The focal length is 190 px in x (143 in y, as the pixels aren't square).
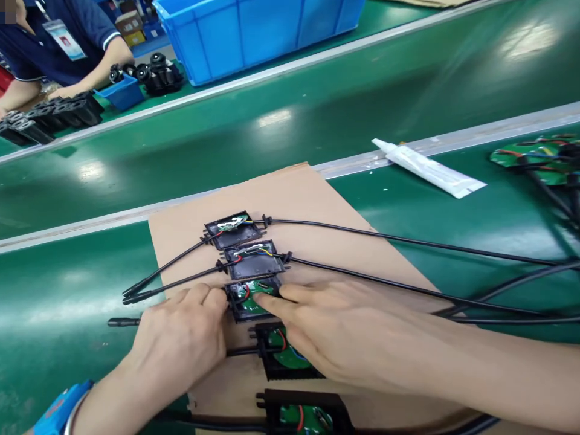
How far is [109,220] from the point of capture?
255 mm

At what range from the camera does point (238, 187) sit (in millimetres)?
296

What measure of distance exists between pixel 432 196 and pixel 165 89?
713mm

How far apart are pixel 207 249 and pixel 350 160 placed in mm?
291

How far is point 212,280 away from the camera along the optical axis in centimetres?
23.5

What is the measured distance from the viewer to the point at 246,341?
8.28 inches

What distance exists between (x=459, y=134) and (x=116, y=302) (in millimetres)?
595

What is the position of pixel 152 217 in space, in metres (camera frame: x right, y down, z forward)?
(-0.225, 0.002, 0.262)

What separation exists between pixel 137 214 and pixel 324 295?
0.312m

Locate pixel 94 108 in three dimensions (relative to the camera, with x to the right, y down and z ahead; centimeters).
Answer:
(-57.7, -45.7, 39.5)

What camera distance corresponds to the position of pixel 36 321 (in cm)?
16.7

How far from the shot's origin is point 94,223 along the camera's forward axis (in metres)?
0.248

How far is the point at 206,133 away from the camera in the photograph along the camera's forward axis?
43.2 centimetres

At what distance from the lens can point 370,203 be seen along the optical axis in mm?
311

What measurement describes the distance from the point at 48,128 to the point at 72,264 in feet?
2.105

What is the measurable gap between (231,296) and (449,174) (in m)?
0.344

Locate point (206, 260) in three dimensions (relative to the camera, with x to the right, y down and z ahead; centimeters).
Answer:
(-11.3, 8.1, 24.6)

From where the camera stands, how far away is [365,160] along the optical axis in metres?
0.352
